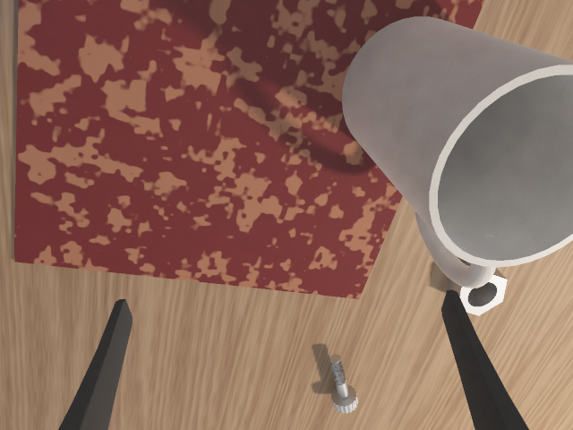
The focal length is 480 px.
Question: how far is the mug near (492,159) away from the gripper tips
A rough figure will do.
Answer: Roughly 16 cm.

Question: Say how far the tool tip is from the nut near (481,295). A rough figure will do.
Answer: It's 25 cm.

Question: Side offset from my fingertips to the bolt near (343,391)? A rough figure will do.
Answer: It comes to 4 cm right.

Question: The distance from the gripper fingertips to the spot at pixel (500,154) is what? A rough figure will do.
Answer: Estimated at 16 cm.

Question: How far forward, along the gripper's axis, is the bolt near (343,391) from the tips of the jaws? A rough figure will do.
Answer: It's 10 cm.

